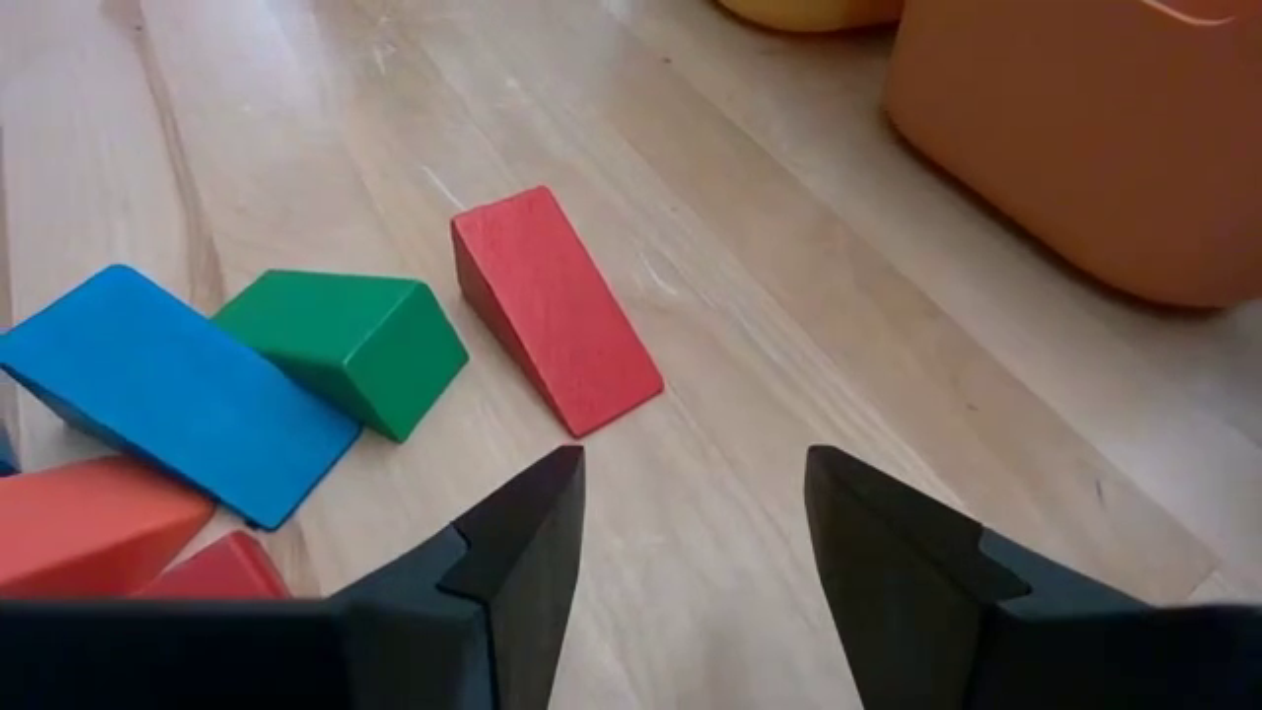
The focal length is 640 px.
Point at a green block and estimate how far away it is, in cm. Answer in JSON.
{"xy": [357, 334], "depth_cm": 14.1}
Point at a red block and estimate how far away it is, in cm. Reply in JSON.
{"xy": [533, 283], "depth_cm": 16.4}
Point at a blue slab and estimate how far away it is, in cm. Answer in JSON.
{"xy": [139, 371], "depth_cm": 13.2}
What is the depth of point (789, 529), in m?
0.15
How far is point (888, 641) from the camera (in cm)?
7.8
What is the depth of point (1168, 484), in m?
0.17
